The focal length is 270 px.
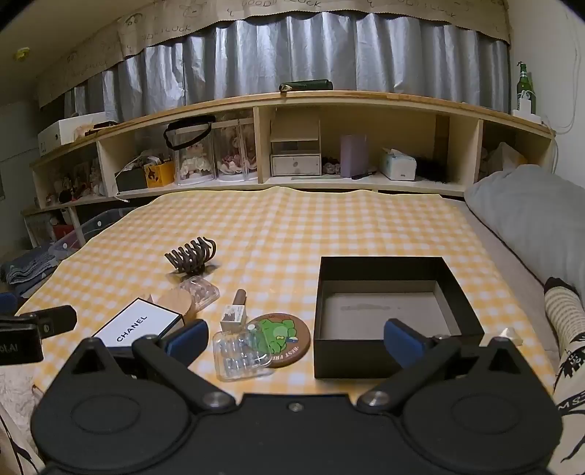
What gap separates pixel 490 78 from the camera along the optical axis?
0.763 meters

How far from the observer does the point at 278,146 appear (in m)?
0.896

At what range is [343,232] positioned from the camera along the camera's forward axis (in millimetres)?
605

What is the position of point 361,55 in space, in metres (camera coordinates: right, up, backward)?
(0.245, 0.775, -0.842)

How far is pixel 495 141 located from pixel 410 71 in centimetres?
45.1

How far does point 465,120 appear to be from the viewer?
0.726 m

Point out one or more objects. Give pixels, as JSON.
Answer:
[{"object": "black box", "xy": [395, 314]}]

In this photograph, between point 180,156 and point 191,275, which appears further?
point 180,156

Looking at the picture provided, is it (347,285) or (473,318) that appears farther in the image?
(347,285)

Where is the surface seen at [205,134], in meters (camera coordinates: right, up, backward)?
(-0.337, 0.426, -0.872)

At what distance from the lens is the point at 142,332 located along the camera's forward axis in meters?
0.296

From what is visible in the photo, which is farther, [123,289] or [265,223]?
[265,223]

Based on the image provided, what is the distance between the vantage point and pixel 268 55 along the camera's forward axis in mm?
885

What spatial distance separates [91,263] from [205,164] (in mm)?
570

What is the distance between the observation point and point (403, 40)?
77.6 cm

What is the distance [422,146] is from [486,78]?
48.2cm

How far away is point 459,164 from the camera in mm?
818

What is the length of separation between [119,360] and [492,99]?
1355mm
